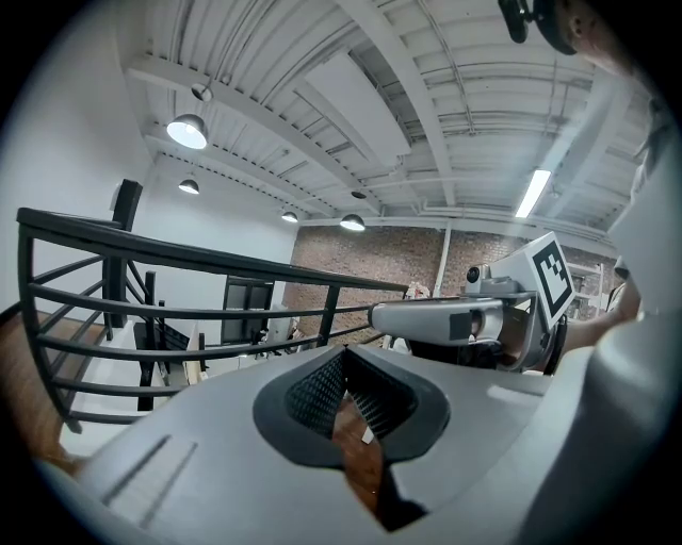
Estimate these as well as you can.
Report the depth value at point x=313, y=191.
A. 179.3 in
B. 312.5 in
A.
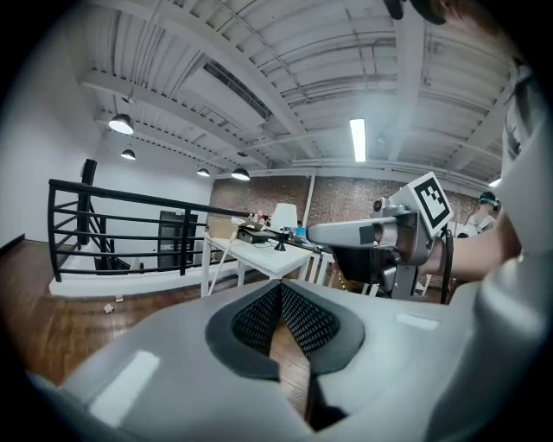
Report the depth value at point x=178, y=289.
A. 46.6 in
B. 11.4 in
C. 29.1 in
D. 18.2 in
A.
